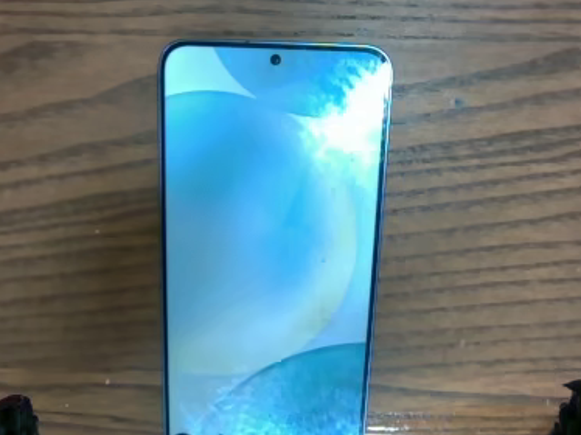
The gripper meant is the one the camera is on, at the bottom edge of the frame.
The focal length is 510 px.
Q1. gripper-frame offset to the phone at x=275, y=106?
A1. Left 0.2 cm / up 4.1 cm / forward 9.5 cm.

